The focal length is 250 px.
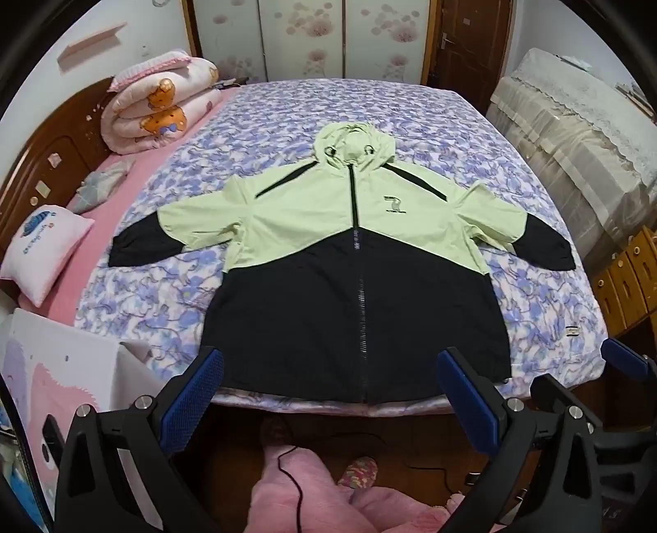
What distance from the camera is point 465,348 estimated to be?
1.250ft

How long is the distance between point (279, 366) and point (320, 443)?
0.58 m

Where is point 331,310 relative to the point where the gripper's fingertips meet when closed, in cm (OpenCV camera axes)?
(0.7, 2.4, 30.0)

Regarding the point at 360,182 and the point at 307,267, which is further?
the point at 360,182

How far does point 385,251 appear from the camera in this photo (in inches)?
19.59

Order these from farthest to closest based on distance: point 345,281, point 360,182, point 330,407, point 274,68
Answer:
point 274,68 > point 360,182 > point 345,281 > point 330,407

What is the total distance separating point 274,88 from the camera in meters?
1.19

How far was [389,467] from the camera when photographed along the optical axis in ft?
2.26

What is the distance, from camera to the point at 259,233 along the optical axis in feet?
1.77

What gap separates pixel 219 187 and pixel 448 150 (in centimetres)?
75.1

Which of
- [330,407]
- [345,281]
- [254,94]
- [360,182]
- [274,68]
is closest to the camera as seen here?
[330,407]

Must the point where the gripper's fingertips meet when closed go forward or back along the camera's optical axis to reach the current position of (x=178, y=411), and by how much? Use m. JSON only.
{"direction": "back", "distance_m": 0.064}

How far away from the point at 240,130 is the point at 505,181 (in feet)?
3.29

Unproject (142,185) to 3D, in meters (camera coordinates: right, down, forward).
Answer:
(-0.693, -0.344, 0.716)

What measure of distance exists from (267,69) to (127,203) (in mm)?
1921

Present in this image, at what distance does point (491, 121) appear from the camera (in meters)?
1.45

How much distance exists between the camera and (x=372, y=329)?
410 mm

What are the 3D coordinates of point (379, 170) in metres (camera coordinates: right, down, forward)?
(0.144, -0.292, 0.641)

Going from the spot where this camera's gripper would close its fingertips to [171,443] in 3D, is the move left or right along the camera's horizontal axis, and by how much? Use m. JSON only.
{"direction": "left", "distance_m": 0.051}

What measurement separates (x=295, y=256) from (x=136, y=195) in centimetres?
65.3

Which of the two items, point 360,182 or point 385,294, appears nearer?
point 385,294

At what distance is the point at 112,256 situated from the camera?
1.664 feet

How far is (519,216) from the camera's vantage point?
0.55 meters

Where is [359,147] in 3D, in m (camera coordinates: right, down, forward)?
(0.097, -0.381, 0.674)

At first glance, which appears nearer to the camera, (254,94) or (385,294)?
(385,294)

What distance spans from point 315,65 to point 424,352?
2380 mm

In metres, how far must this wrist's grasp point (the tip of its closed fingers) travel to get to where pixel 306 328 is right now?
0.29
